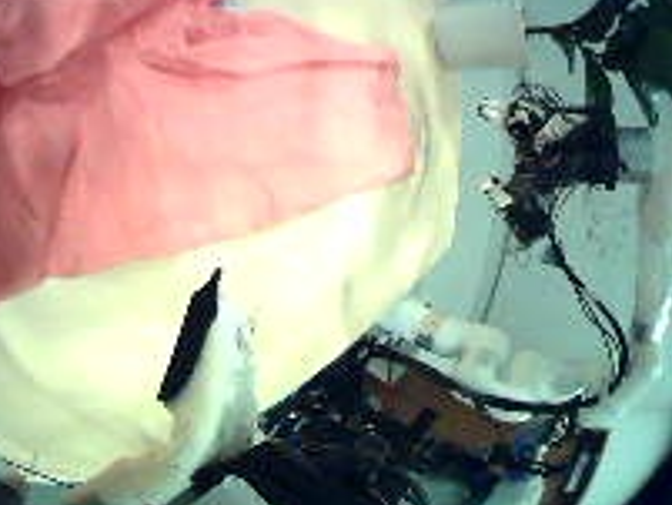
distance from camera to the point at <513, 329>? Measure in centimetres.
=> I'd estimate 131 centimetres.
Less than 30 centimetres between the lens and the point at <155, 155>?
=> yes
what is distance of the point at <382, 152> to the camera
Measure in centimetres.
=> Maybe 37 centimetres.
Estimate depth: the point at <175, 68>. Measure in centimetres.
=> It's roughly 12 centimetres from the lens.
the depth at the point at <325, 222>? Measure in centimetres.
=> Somewhere near 34 centimetres.
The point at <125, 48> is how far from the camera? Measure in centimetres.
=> Looks like 9 centimetres.
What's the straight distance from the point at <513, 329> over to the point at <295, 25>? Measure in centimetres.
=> Just about 169 centimetres.
